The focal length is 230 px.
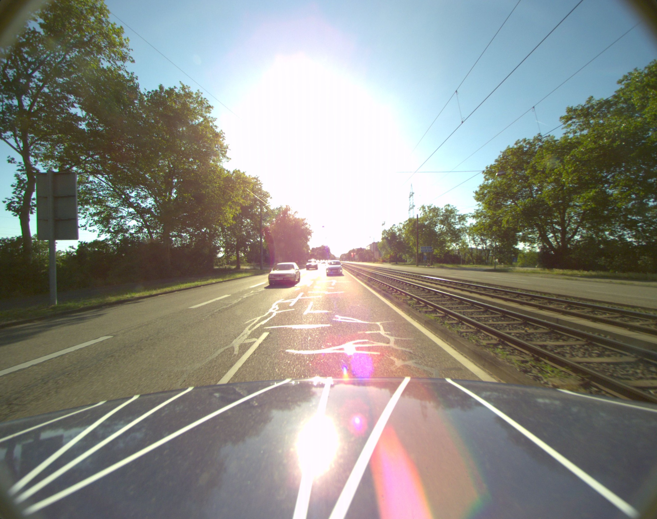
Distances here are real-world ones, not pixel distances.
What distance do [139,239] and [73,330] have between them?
2331 centimetres

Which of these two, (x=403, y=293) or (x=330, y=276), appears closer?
(x=403, y=293)

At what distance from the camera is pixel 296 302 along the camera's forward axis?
9280 millimetres

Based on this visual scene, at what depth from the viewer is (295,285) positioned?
15050mm

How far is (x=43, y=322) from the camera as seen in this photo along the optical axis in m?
6.78

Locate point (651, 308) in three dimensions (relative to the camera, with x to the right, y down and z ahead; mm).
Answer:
(10671, 1532, 7661)

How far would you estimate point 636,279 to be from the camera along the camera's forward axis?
55.7 ft

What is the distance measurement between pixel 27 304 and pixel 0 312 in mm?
1624

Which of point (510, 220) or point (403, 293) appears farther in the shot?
point (510, 220)

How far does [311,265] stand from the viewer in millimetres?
37781

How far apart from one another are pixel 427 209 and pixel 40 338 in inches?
2301

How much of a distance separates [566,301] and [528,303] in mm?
1116

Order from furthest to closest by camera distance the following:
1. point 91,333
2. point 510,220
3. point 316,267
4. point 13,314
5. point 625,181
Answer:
point 316,267 > point 510,220 > point 625,181 > point 13,314 > point 91,333

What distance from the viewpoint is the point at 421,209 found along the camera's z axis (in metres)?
54.3

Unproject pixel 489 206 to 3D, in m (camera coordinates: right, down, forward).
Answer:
(21.09, -7.37, 30.53)

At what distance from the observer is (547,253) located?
101ft

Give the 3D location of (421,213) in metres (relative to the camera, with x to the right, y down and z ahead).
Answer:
(21.51, -11.37, 54.28)

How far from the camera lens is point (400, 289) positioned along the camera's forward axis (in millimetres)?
12618

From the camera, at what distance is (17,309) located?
28.9 ft

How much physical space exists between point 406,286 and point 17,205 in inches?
825

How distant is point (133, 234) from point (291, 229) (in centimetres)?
4102

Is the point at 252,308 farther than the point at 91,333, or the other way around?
the point at 252,308

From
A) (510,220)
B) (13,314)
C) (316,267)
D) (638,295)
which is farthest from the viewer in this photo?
(316,267)
